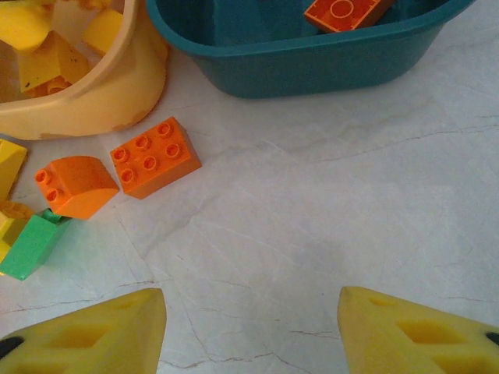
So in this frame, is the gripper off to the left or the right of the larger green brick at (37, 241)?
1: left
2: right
2: right

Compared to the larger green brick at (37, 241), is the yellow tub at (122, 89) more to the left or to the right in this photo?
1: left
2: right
2: right

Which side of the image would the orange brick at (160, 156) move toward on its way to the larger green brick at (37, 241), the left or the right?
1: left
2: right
1: left

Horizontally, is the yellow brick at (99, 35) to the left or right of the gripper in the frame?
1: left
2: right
1: left

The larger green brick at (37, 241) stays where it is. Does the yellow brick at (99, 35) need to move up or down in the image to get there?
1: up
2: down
2: down

